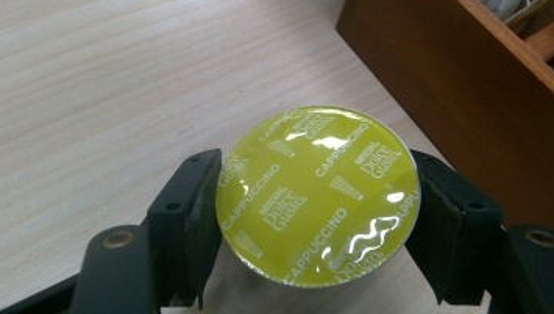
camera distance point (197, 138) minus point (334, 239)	0.052 m
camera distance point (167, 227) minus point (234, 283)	-0.042 m
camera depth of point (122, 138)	0.125 m
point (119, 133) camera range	0.126 m
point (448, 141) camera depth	0.132 m
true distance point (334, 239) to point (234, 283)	0.049 m
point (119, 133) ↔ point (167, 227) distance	0.071 m
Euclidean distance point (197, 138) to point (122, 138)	0.027 m
